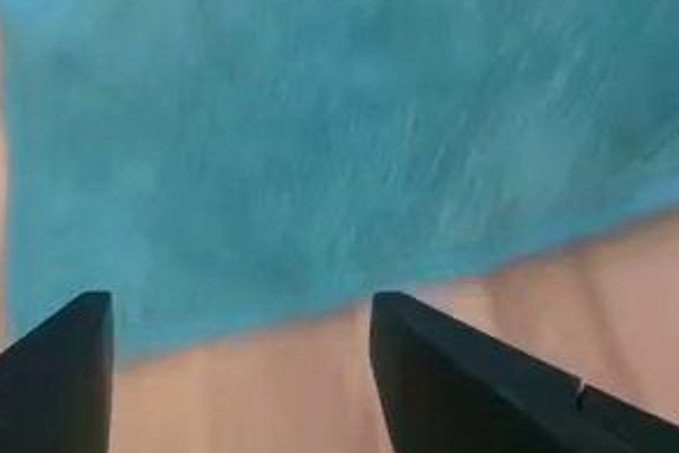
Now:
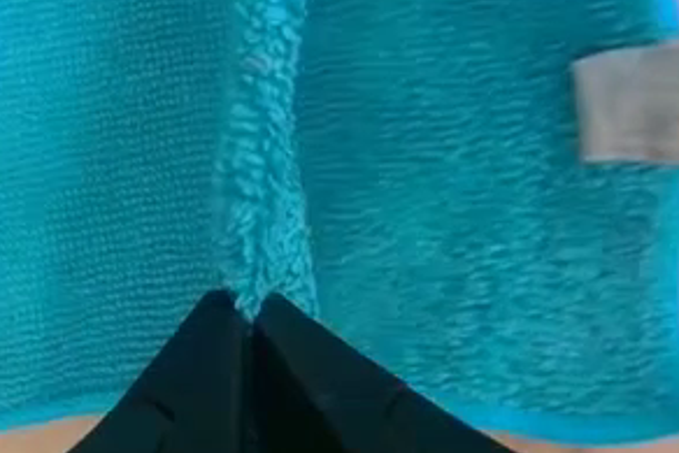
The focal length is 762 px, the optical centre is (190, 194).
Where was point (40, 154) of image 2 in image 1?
[185, 164]
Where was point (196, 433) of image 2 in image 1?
on the gripper
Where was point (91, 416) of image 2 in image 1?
[218, 349]
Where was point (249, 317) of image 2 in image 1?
on the gripper
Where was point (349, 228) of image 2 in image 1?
[402, 179]
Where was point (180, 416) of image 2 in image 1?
on the gripper
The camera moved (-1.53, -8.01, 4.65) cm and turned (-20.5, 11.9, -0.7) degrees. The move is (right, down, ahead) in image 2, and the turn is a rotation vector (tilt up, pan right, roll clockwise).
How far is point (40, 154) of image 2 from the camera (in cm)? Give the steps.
Same point in image 1: (185, 164)
Lens distortion: small
Corrected for the turn = (185, 164) rotated by (20.5, -11.9, 0.7) degrees = (17, -132)
Disparity in y = -132 − 154 = -286 px
Pixels from centre = -132 − 194 = -326 px
Depth = (focal length × move down − pixels from centre × move ahead) ÷ disparity = (762 × (-8.01) − (-326) × 4.65) ÷ (-286) = (-6103.62 − (-1515.9)) ÷ (-286) = -4587.72 ÷ (-286) = 16.0 cm
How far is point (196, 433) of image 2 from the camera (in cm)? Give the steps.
Same point in image 1: it moves with the camera, so can't triangulate
Estimated depth ≈ 6.5 cm
